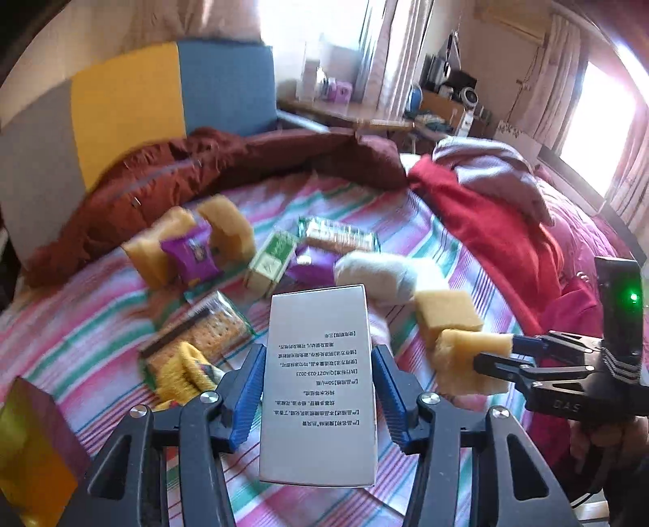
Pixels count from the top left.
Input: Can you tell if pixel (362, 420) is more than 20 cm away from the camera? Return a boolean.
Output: False
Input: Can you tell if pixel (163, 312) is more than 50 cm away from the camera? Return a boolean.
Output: False
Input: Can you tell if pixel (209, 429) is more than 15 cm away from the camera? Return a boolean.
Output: False
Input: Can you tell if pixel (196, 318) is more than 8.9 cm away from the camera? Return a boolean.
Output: True
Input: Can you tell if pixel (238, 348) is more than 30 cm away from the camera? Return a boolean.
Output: False
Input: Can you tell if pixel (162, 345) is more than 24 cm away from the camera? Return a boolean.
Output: False
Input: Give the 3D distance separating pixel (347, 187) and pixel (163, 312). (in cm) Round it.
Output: 36
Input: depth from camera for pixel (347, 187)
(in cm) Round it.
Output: 43
